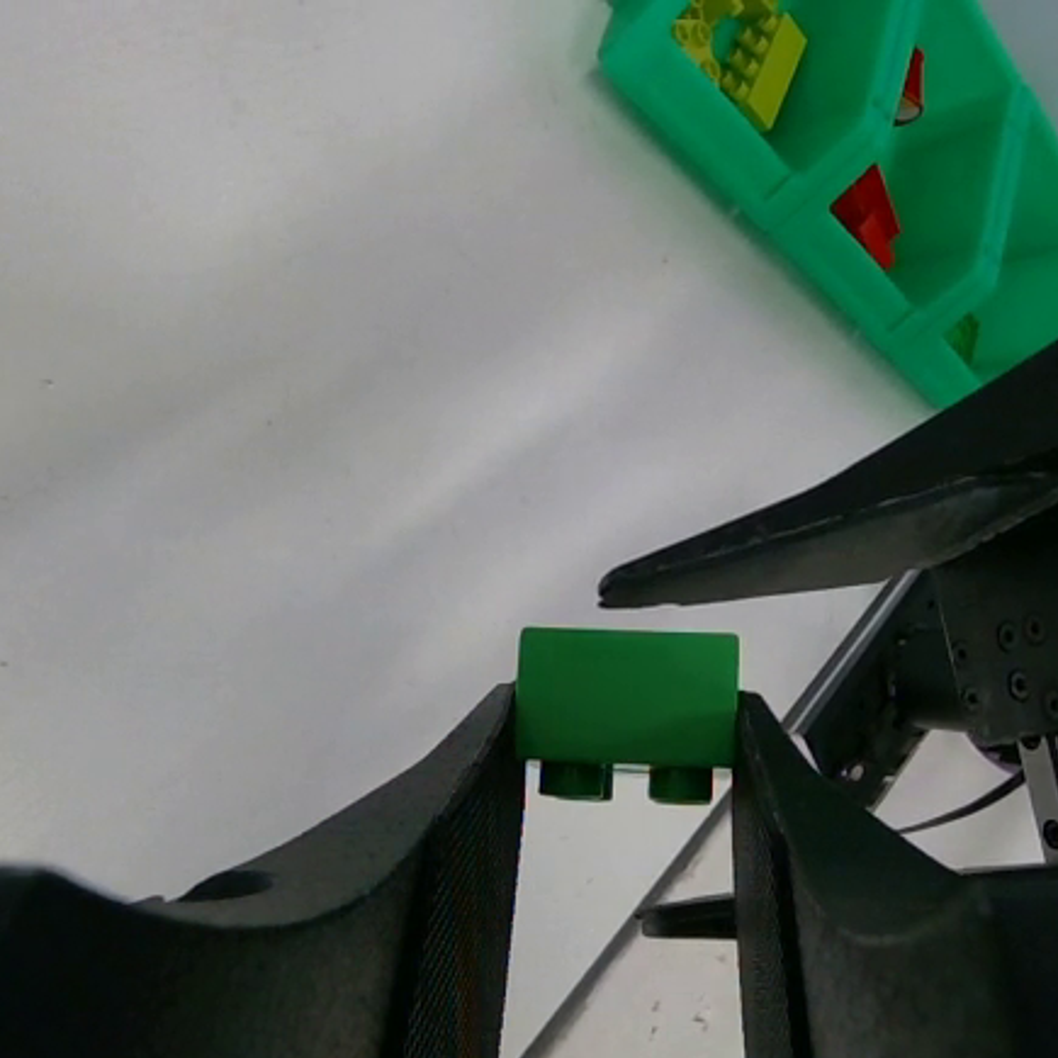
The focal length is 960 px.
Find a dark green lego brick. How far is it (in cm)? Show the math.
Position in the image: (626, 701)
Edges: (518, 712), (736, 720)
Size in pixels = sqrt((736 - 518)^2 + (720 - 712)^2) = 218 px
Actual size ≈ 3.0 cm
Distance = focal length * actual size / size in pixels = 960 * 3.0 / 218 = 13.2 cm
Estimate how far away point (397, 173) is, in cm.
36.1
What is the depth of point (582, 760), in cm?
11.0
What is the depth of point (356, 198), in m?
0.35
